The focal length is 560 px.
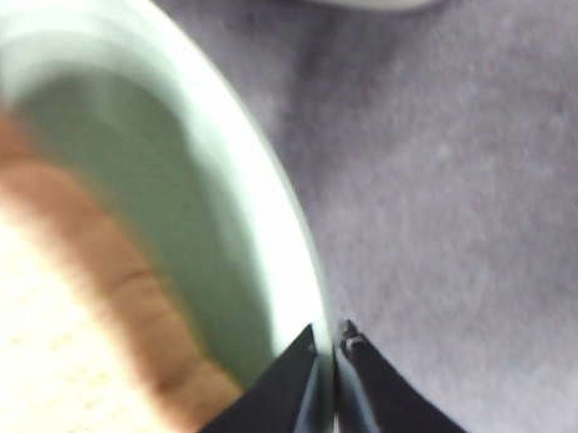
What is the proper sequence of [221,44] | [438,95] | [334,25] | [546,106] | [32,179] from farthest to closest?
[221,44] → [334,25] → [438,95] → [546,106] → [32,179]

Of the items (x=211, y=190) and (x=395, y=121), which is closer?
(x=211, y=190)

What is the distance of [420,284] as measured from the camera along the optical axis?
275 mm

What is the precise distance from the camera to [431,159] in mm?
281

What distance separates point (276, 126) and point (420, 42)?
3.69 inches

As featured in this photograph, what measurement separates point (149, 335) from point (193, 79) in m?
0.073

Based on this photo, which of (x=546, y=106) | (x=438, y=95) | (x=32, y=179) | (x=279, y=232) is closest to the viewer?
(x=279, y=232)

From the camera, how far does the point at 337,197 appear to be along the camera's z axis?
0.994 feet

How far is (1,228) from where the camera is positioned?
166 millimetres

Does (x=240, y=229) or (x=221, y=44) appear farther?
(x=221, y=44)

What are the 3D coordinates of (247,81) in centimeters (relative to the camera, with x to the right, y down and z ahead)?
(-2.5, -8.3, 35.1)

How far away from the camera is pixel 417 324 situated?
0.898 feet

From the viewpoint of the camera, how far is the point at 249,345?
0.165 metres

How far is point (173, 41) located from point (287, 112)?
0.625ft

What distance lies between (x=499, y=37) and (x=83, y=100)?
202 mm

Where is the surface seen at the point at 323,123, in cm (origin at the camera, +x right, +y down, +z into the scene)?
(2.0, -5.2, 31.6)

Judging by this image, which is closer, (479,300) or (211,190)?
(211,190)

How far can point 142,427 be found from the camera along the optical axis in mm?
161

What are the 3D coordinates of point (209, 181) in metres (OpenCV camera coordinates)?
(-0.023, -0.010, 0.162)

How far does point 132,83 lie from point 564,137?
19.5 cm

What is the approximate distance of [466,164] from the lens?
273mm

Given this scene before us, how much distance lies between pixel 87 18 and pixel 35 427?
126mm

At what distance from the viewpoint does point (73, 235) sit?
166 millimetres
